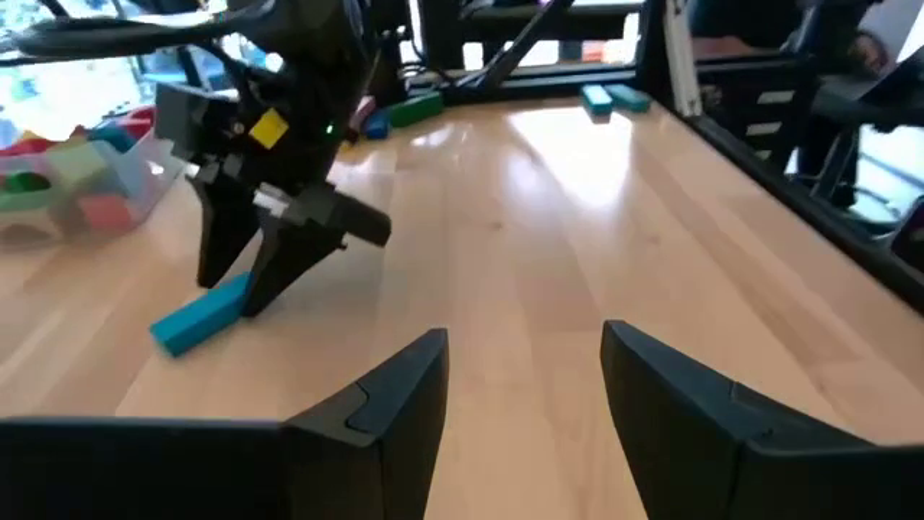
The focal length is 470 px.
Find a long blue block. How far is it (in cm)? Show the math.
Pixel: (194, 324)
Edges: (198, 299), (217, 332)
Size in pixels = √((217 - 198)² + (332 - 299)²) = 38 px
Real size ≈ 2.5 cm
Distance from the camera = focal length · real size / size in pixels = 470 · 2.5 / 38 = 30.9 cm
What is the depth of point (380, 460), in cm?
5.5
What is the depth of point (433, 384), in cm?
8.2
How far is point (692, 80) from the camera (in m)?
0.56
